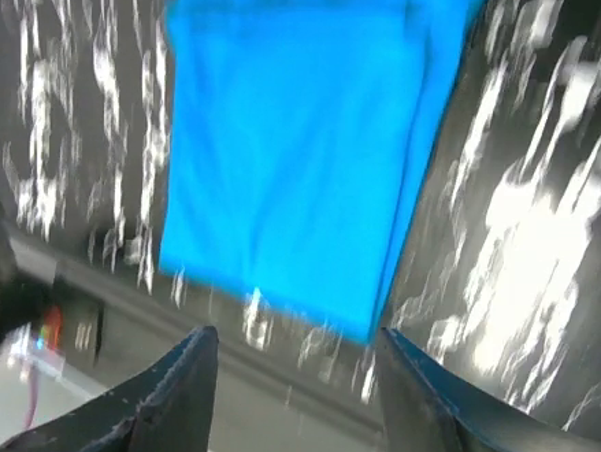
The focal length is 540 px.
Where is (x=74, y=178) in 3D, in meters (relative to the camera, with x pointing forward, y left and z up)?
(0.520, 0.218, 0.045)

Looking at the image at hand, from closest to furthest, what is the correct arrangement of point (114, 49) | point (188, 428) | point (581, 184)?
point (188, 428), point (581, 184), point (114, 49)

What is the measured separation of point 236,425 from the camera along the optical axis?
498 millimetres

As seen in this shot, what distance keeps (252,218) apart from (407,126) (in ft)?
0.441

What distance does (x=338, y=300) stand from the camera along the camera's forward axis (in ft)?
1.291

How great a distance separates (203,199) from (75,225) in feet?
0.585

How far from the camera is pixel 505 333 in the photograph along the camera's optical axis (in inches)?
14.42

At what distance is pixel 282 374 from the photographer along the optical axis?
1.517ft

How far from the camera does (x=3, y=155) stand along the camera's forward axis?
0.558m

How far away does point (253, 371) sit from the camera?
0.477m

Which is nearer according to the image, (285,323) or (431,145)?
(431,145)

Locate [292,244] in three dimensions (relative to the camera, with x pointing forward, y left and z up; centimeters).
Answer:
(40.3, 0.6, -1.4)

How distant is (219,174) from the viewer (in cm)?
42.3

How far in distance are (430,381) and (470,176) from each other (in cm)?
27.6

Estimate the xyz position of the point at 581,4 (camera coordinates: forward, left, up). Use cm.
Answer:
(30.7, -15.7, 12.3)

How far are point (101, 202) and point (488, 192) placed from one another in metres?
0.349

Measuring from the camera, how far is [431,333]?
1.284 feet

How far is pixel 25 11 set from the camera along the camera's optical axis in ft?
1.629

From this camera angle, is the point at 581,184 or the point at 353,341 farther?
the point at 353,341

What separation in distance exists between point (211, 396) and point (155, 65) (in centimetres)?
37.0

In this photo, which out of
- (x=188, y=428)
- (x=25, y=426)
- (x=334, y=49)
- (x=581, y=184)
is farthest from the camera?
(x=25, y=426)

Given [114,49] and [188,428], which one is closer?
[188,428]

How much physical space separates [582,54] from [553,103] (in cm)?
3.0
